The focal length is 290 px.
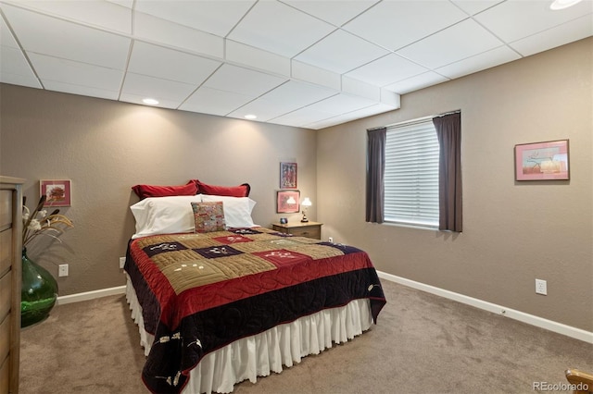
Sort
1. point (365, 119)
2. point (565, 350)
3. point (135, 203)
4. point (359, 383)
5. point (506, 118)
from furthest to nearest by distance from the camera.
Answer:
point (365, 119) → point (135, 203) → point (506, 118) → point (565, 350) → point (359, 383)

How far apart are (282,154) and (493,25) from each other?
312 centimetres

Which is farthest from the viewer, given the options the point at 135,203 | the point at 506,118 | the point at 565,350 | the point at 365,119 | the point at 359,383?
the point at 365,119

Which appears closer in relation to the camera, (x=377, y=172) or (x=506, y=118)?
(x=506, y=118)

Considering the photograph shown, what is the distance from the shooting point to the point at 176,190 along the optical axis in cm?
358

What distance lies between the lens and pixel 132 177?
346cm

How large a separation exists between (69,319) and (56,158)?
165 centimetres

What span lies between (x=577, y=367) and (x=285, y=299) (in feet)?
6.75

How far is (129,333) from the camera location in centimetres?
242

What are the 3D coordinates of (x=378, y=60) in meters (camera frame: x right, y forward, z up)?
(0.78, 2.74, 1.30)

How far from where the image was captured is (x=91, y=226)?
10.6 feet

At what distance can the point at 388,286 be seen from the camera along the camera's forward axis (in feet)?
11.9

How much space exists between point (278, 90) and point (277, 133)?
1590mm

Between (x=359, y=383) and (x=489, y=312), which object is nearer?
(x=359, y=383)

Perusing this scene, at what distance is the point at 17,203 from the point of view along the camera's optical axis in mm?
1399

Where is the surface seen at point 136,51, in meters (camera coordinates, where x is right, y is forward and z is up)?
(-1.23, 2.22, 1.13)

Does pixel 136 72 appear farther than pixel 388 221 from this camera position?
No

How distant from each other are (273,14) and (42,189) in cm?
290

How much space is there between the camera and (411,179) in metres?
3.71

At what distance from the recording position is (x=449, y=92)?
320 centimetres

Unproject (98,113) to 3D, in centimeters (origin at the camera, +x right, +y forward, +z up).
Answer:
(-224, 325, 95)

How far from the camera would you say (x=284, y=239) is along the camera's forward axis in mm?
2910

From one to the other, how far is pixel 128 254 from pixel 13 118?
1737mm
